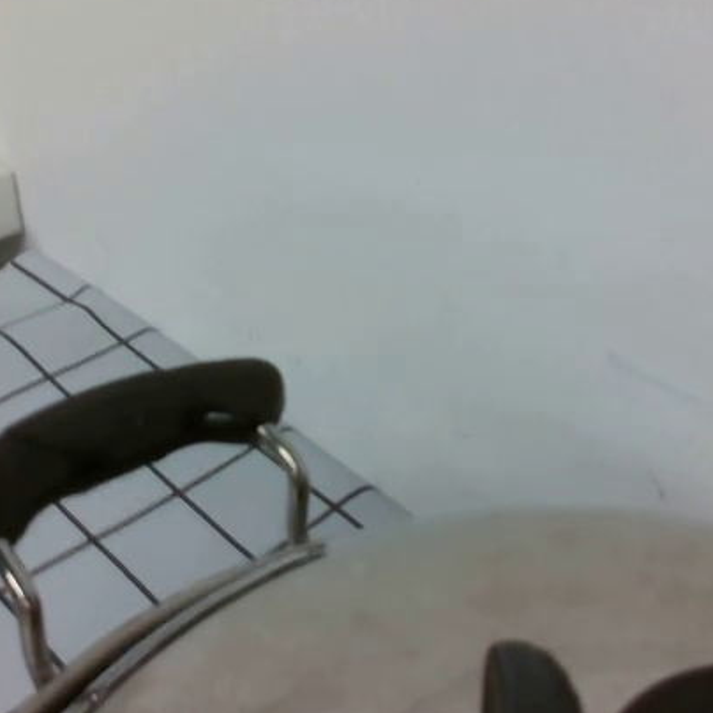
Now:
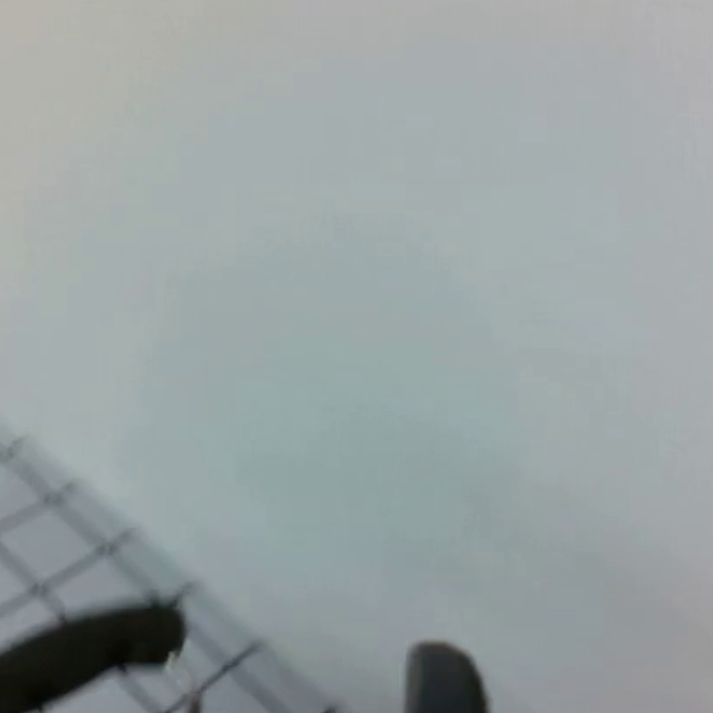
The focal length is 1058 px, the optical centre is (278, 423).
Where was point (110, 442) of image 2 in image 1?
[186, 272]
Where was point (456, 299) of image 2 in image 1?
out of view
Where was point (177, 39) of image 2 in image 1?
out of view
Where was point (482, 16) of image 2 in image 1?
out of view
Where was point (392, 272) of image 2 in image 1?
out of view
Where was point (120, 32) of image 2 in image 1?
out of view
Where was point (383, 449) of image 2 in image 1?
[529, 217]
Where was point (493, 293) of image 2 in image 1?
out of view
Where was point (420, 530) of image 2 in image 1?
[577, 323]
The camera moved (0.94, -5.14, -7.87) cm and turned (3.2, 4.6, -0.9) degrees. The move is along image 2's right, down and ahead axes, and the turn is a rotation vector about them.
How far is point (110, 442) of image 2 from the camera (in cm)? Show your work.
Same point in image 1: (186, 272)
Lens distortion: small
Without the rotation = (186, 272) rotated by (-3.2, -4.6, 0.9) degrees = (102, 329)
Disparity in y = 329 − 442 = -113 px
Pixels from centre = 329 − 423 = -94 px
Depth = (focal length × move down − pixels from centre × move ahead) / disparity = (1058 × (-5.14) − (-94) × (-7.87)) / (-113) = (-5438.12 − 739.78) / (-113) = -6177.9 / (-113) = 54.7 cm
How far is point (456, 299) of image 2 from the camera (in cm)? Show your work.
Same point in image 1: out of view, so can't triangulate
Depth by eye ≈ 34.0 cm
